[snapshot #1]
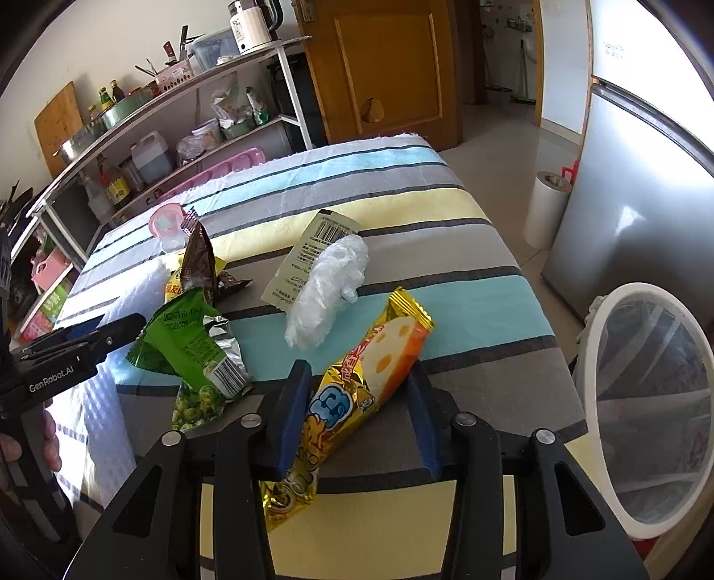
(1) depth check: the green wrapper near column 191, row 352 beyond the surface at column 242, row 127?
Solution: No.
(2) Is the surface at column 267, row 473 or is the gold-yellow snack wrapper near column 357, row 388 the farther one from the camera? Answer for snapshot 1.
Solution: The gold-yellow snack wrapper near column 357, row 388.
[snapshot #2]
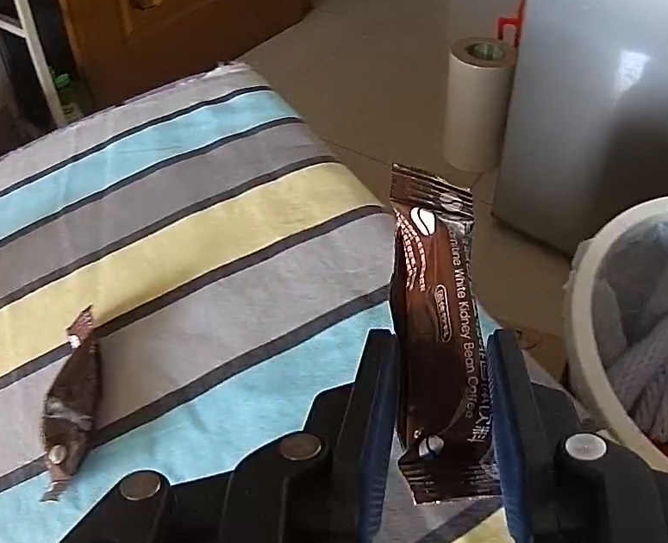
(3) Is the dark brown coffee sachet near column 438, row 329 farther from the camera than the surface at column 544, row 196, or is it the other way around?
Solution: The surface at column 544, row 196.
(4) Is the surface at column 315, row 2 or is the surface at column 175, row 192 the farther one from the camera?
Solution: The surface at column 315, row 2.
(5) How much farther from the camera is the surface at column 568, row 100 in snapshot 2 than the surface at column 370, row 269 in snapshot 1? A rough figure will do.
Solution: 19 inches.
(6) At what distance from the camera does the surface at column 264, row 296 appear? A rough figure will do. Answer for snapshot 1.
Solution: 6 inches.
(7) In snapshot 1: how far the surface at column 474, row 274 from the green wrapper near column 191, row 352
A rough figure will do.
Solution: 6 inches.
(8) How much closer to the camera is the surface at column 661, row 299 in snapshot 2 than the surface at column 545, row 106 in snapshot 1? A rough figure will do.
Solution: 41 inches.
